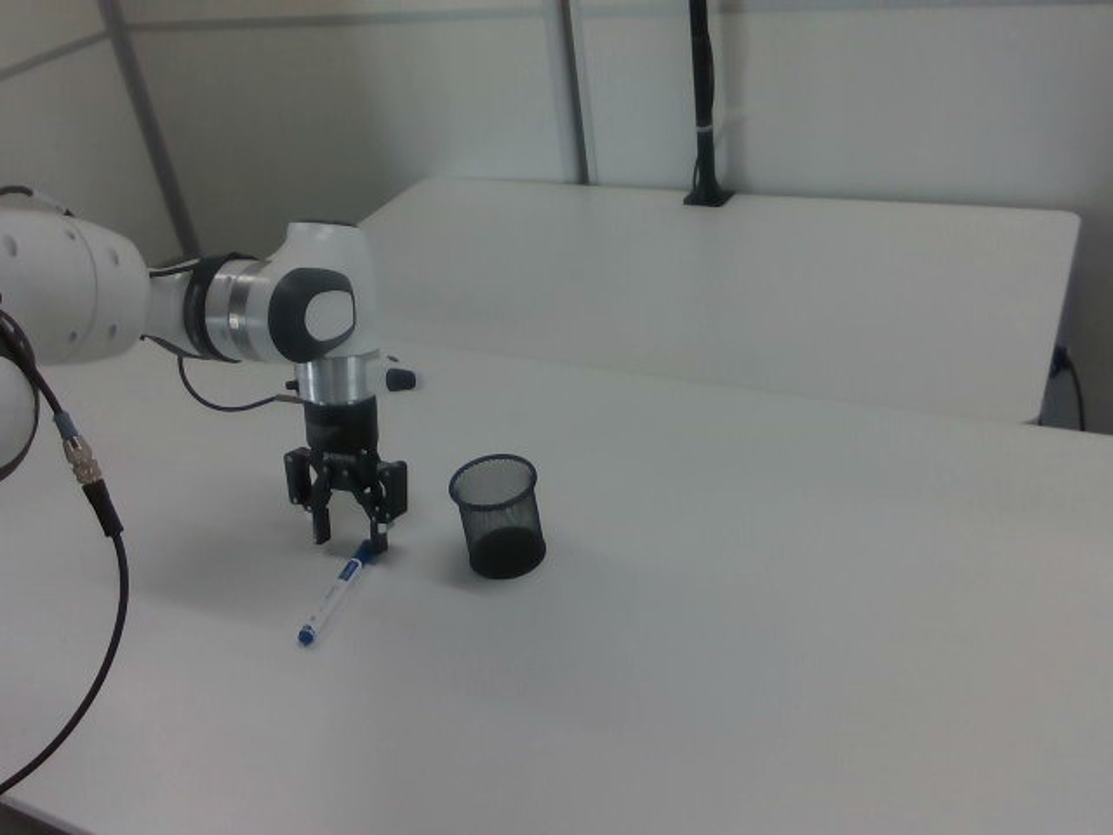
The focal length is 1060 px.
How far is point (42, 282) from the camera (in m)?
0.703
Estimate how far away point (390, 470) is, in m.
1.091
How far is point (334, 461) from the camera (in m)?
1.119
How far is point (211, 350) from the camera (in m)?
0.999
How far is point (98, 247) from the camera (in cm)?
74.9
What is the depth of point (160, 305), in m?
0.966
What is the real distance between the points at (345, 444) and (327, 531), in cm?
13.6
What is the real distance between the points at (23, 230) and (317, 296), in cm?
29.9
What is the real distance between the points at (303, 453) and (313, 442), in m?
0.062
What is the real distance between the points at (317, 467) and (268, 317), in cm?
23.2
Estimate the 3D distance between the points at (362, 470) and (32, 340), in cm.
43.5
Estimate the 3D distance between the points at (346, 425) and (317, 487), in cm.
9.4
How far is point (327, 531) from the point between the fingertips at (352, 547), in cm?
3.8
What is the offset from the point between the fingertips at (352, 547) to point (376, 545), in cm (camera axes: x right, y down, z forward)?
3.2, -0.5, -3.0
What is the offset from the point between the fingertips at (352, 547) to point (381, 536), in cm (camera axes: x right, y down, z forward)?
3.7, -1.5, -3.1
